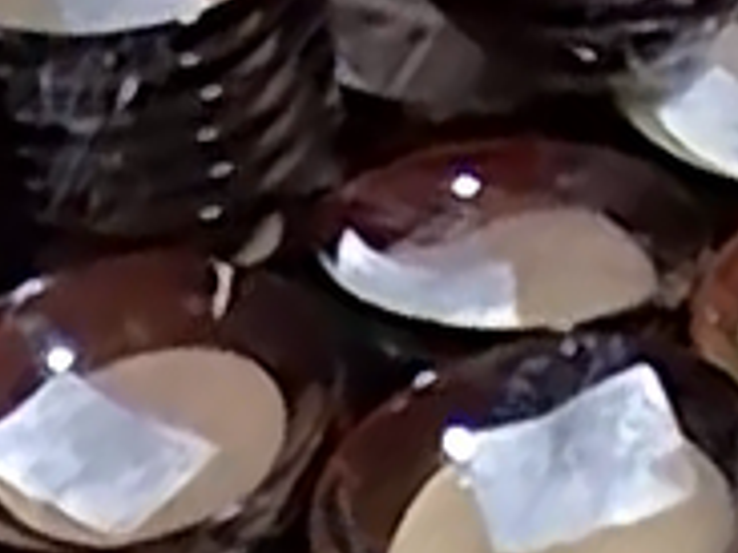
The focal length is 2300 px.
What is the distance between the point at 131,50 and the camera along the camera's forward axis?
745mm

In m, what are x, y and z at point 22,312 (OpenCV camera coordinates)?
(-0.116, 0.012, 0.779)

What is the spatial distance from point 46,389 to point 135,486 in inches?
1.88

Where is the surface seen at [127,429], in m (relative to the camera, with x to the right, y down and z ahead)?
(-0.078, 0.050, 0.755)

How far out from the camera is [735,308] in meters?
0.792

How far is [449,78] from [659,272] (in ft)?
0.528

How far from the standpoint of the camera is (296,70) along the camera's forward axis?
0.839 meters

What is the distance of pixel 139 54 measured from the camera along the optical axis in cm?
74.5

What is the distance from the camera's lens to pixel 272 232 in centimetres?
87.8

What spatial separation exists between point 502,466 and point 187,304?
0.142 metres

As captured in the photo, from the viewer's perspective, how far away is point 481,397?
73.2 centimetres

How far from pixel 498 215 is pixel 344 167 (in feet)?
0.228

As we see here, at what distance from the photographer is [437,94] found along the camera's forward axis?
93.9cm

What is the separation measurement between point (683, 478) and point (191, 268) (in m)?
0.198

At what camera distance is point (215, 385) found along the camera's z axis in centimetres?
77.7

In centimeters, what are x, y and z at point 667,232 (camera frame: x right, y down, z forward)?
(10.8, -1.6, 82.7)

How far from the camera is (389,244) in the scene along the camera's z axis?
845 millimetres
